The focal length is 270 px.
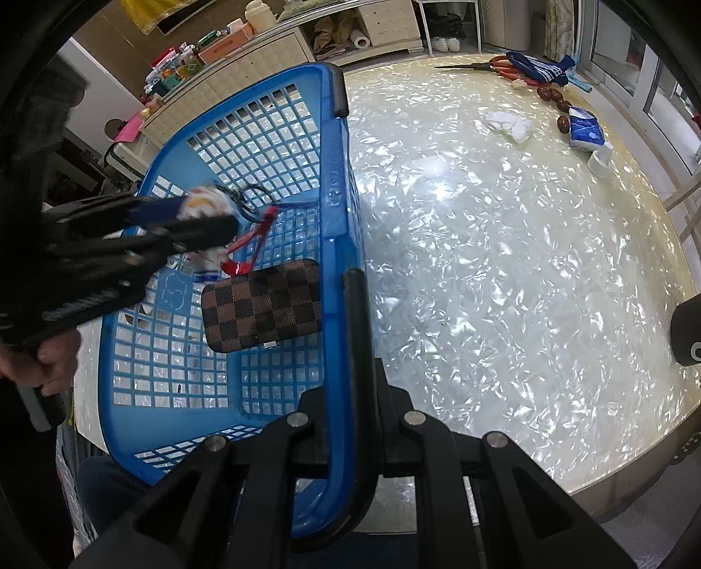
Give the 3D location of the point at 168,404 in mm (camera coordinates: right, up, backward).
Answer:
(-153, -91, -173)

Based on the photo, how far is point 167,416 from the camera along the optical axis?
0.521ft

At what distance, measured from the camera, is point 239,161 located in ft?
0.686

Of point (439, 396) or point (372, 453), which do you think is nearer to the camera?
point (372, 453)

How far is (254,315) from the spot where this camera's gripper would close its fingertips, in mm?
105

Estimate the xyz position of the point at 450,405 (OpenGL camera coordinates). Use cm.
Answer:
(8.0, -8.9, -19.3)

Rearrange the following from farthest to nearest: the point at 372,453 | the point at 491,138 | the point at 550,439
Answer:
the point at 491,138, the point at 550,439, the point at 372,453

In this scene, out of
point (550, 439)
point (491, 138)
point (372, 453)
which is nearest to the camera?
point (372, 453)

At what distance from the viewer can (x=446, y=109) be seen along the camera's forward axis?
298mm

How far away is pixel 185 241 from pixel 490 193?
27.0cm

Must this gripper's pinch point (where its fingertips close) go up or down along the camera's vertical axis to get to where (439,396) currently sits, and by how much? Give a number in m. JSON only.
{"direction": "down", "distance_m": 0.045}

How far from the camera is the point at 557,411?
6.28 inches

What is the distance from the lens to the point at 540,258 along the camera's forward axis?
0.199 m

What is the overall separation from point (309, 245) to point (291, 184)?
2.53 inches

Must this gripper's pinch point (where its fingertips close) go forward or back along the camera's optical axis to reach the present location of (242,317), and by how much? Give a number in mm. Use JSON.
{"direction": "forward", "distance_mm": 69}

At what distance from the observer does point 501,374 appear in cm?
18.7

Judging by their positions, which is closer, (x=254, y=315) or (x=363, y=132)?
(x=254, y=315)

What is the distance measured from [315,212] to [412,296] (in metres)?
0.132

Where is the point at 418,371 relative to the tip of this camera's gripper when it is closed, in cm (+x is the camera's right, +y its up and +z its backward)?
(5.4, -2.6, -8.0)

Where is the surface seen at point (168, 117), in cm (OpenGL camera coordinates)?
(-113.6, 110.6, -109.9)

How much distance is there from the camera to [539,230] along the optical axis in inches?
7.99

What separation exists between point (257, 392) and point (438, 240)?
0.726ft

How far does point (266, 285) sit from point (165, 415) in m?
0.137

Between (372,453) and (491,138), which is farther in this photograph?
(491,138)

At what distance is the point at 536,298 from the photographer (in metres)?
0.194

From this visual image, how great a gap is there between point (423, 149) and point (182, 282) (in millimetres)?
299

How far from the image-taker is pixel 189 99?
1050 mm
